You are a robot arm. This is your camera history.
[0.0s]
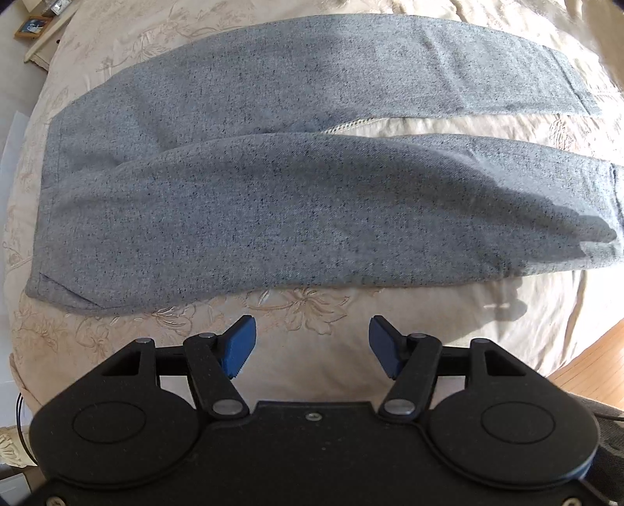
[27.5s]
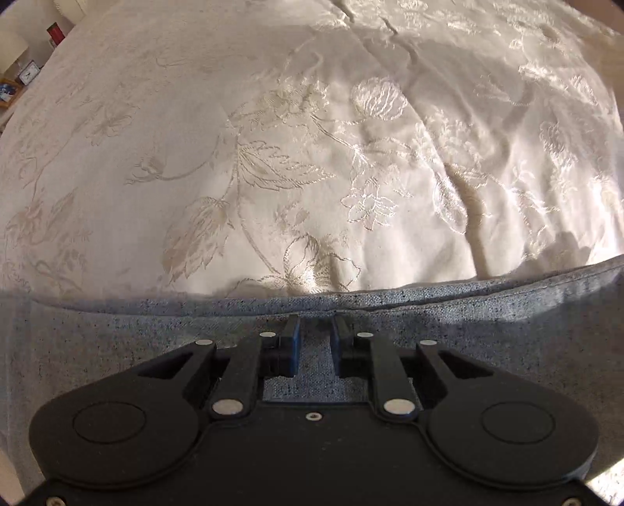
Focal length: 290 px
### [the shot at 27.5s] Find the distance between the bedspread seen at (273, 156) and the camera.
202mm

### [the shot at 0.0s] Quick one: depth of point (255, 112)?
272mm

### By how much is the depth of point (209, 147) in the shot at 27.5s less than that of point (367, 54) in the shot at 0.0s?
57mm

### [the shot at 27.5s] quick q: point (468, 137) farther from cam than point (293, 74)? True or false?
False

